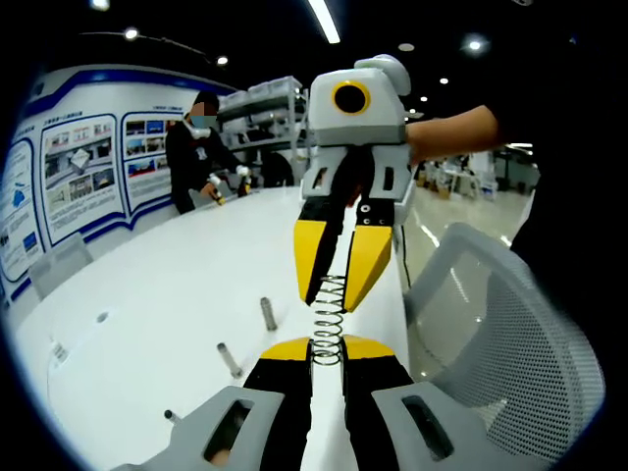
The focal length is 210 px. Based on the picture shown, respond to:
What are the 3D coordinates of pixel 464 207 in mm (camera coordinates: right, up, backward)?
(3075, 700, -3632)

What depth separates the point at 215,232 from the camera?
2.397ft

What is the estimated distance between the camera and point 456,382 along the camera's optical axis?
165 millimetres

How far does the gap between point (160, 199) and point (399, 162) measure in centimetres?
255.4

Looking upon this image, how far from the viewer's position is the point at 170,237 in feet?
2.31

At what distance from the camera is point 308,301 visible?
0.11 meters

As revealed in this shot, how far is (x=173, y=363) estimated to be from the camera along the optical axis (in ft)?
0.67

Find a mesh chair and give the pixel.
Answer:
(491, 343)

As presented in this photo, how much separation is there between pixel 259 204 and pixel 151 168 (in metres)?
1.70

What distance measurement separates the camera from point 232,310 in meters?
0.33

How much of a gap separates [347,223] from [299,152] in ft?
6.35

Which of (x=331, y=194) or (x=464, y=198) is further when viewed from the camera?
(x=464, y=198)

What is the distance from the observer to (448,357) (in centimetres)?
19.5

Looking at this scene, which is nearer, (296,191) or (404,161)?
(404,161)

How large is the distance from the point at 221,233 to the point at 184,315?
45.3cm

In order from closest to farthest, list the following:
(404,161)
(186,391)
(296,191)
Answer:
1. (404,161)
2. (186,391)
3. (296,191)

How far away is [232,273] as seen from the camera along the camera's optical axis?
44.5 cm

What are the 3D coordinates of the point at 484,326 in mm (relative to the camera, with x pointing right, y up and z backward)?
(195, -102, -175)
